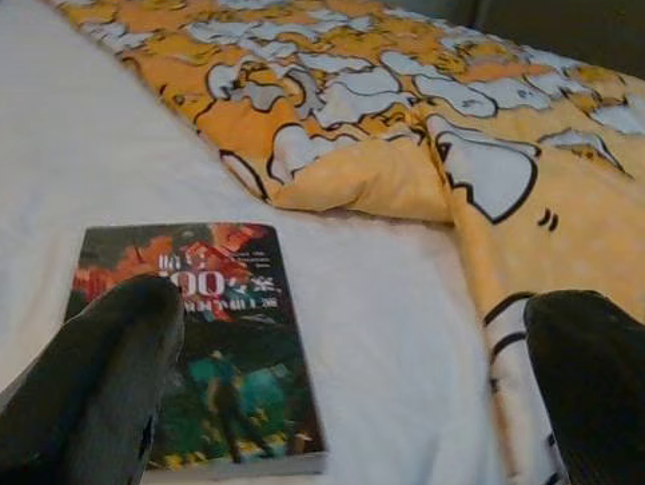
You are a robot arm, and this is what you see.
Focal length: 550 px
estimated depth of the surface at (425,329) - 378 mm
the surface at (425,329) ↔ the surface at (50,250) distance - 271 mm
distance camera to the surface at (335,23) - 1111 mm
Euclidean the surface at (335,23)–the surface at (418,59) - 259 mm
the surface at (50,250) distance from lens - 382 mm
